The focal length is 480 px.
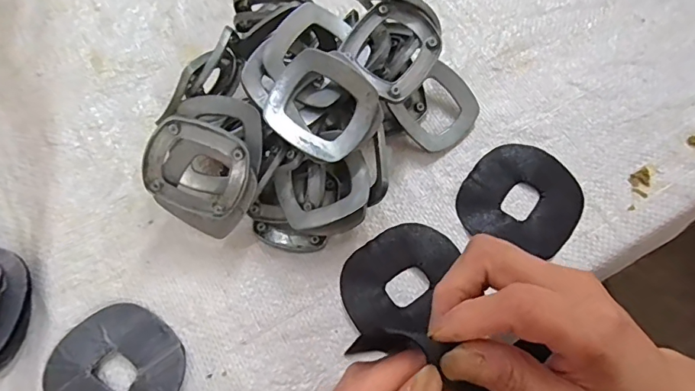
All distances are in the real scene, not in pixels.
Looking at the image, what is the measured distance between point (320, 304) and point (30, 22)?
1.022 ft

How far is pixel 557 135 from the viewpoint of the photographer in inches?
13.62

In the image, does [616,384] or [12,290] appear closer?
[616,384]

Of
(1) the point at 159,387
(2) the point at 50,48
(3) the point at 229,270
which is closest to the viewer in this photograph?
(1) the point at 159,387

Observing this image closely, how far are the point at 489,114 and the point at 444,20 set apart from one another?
92mm

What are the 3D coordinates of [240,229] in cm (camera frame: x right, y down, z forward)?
(-7.4, 2.4, 33.0)

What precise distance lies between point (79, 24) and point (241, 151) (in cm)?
19.7

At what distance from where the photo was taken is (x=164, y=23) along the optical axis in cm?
39.1

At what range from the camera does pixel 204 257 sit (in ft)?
1.07

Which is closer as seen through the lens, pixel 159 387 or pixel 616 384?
pixel 616 384

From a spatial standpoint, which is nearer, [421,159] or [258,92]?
[258,92]

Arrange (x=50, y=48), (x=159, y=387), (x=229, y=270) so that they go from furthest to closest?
(x=50, y=48)
(x=229, y=270)
(x=159, y=387)

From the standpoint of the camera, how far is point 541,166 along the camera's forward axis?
33.5 cm

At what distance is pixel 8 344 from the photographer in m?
0.30

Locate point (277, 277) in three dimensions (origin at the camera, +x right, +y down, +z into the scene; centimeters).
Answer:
(-4.7, 5.5, 32.0)

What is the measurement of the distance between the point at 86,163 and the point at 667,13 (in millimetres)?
454

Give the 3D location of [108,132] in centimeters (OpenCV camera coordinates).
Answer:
(-17.6, -4.6, 35.1)

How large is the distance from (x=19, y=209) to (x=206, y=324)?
0.535 ft

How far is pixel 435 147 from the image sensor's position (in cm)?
33.8

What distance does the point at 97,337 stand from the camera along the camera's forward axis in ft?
0.99

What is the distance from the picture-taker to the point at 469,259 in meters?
0.21

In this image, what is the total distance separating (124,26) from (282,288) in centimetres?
24.7

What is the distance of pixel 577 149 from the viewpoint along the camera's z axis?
34.2 centimetres
